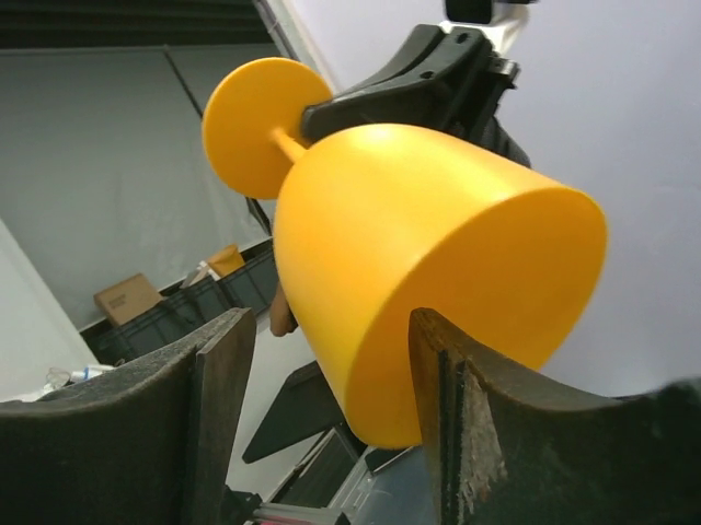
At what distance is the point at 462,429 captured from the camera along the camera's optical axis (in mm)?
84

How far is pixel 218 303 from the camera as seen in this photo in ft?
7.99

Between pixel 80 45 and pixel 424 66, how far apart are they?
3025 mm

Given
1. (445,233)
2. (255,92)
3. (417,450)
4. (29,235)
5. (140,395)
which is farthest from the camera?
(29,235)

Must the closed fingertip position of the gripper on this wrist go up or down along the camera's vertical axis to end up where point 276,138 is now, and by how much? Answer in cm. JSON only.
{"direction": "up", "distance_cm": 8.2}

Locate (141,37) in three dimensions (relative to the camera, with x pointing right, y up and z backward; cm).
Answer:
(-138.9, 151.9, -282.3)

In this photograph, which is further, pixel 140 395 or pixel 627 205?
pixel 627 205

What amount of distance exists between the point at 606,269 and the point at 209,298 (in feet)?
6.98

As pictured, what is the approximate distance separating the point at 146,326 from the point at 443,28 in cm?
220.7

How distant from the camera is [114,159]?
8.291 feet

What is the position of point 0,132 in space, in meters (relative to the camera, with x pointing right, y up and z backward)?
(-1.759, 0.671, -2.136)

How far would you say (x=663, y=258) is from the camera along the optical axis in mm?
595

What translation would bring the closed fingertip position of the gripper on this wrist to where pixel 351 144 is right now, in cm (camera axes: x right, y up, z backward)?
(0.8, 6.1, -0.5)

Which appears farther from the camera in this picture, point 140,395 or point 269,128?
point 269,128

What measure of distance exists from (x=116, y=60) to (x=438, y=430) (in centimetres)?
329.5

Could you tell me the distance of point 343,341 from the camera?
0.12 meters

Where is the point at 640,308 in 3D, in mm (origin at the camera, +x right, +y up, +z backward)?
(432, -63, -638)

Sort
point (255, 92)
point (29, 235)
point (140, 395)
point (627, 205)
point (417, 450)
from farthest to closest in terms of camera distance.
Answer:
1. point (29, 235)
2. point (417, 450)
3. point (627, 205)
4. point (255, 92)
5. point (140, 395)

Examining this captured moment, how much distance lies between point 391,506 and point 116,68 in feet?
9.81

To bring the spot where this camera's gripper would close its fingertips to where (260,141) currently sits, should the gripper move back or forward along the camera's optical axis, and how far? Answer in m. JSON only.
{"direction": "forward", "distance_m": 0.068}

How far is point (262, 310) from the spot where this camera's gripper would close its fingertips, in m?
2.54

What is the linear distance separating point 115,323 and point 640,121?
7.413ft

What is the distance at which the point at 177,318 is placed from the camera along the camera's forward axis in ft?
7.38

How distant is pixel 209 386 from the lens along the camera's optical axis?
0.331 feet

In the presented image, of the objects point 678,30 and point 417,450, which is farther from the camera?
point 417,450

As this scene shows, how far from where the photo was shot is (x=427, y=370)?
0.12 meters

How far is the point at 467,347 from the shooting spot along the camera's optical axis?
0.335 feet
